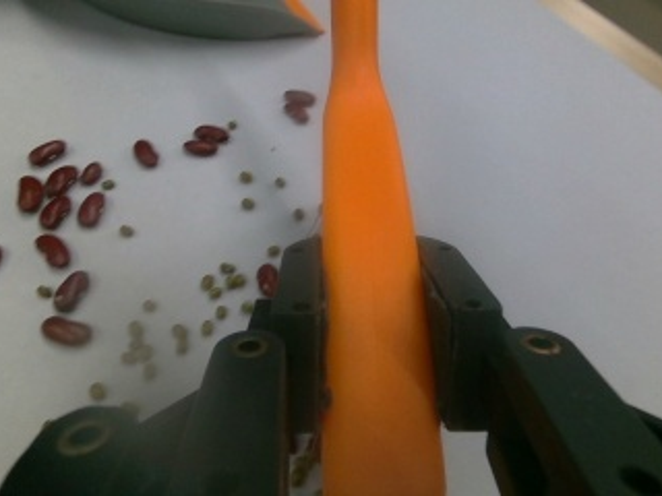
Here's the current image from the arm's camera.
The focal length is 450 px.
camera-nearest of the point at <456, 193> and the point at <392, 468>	The point at <392, 468>
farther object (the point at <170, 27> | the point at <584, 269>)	The point at <170, 27>
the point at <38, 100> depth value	20.6 cm
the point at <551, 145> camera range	25.4 cm
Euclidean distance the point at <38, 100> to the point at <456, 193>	20.2 cm
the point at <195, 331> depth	15.6 cm
